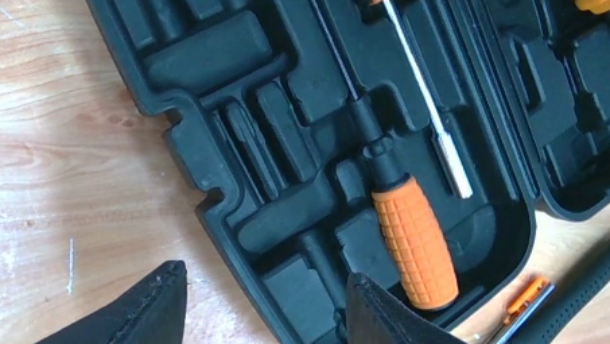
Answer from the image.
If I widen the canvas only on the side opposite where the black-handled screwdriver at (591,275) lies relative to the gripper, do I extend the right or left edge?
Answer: left
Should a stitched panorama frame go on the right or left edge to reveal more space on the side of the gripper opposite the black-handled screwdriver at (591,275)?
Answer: left
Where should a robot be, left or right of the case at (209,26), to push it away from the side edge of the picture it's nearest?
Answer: left
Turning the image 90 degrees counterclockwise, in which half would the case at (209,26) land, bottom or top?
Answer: bottom
